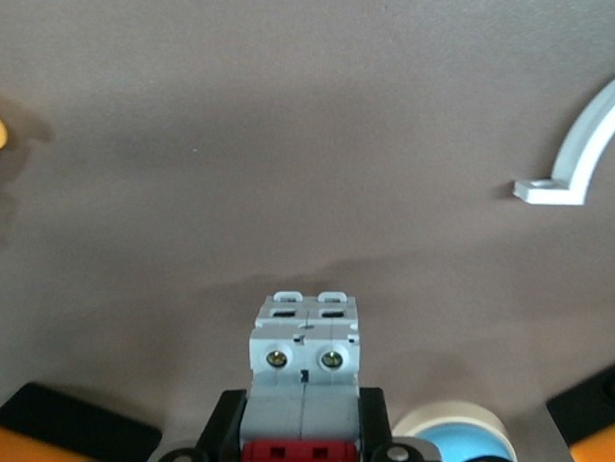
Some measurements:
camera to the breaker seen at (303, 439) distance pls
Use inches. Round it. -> 6 in
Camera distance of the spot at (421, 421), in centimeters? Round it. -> 24 cm
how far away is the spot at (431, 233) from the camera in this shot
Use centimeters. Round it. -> 22 cm
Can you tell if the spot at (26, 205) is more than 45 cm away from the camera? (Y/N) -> N
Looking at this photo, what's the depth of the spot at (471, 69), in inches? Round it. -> 8 in
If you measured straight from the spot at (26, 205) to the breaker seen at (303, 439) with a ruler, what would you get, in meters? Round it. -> 0.17 m
